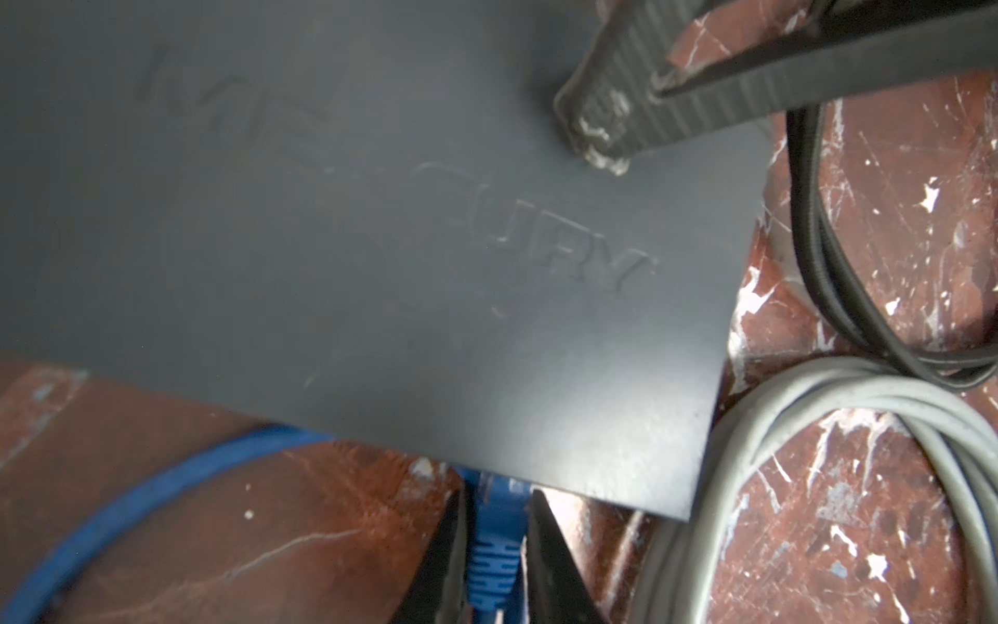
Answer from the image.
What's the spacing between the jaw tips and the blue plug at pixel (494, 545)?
12 millimeters

